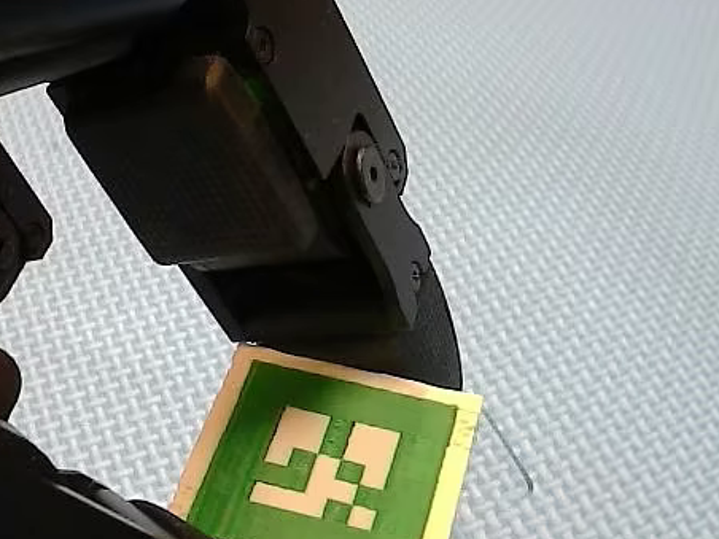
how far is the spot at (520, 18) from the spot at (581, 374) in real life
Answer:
0.222 m
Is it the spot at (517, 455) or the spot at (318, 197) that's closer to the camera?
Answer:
the spot at (318, 197)
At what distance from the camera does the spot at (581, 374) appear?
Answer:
0.253 m
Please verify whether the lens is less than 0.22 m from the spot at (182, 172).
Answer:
yes
